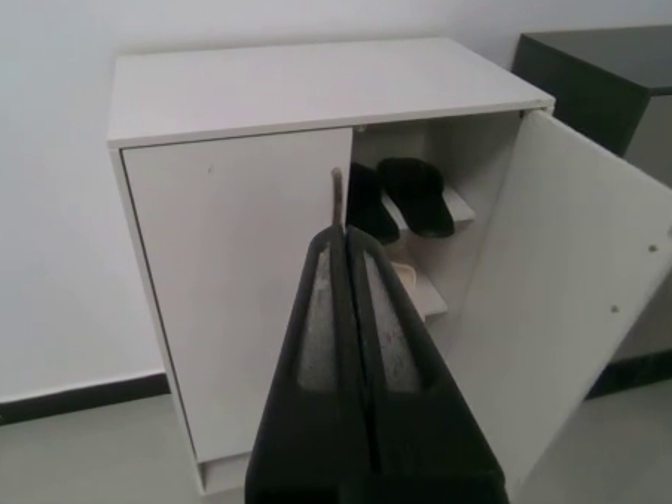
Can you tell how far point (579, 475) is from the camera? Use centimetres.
Depth: 111.1 centimetres.
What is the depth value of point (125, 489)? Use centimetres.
97.8 centimetres.
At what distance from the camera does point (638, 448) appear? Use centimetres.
The camera is 118.0 centimetres from point (638, 448).
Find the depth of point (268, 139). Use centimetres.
Point (268, 139) sits about 50.9 centimetres away.
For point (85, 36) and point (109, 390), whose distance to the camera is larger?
Looks like point (109, 390).
